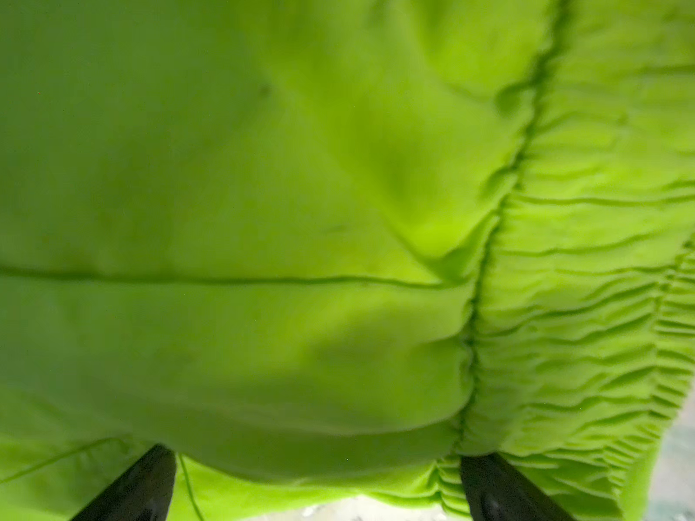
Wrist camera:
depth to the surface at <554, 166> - 7 centimeters
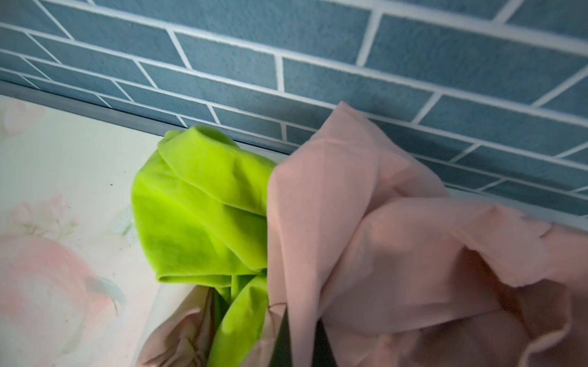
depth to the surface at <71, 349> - 20 centimeters
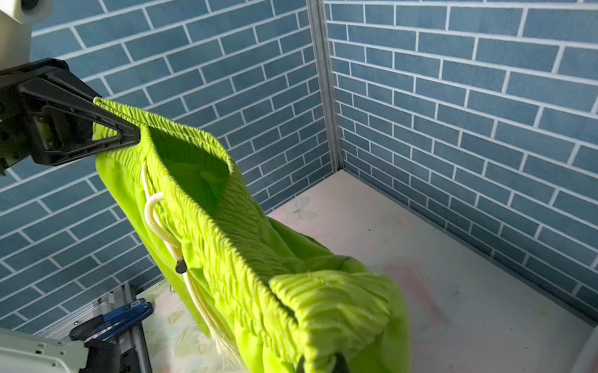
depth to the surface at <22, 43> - 24 centimeters
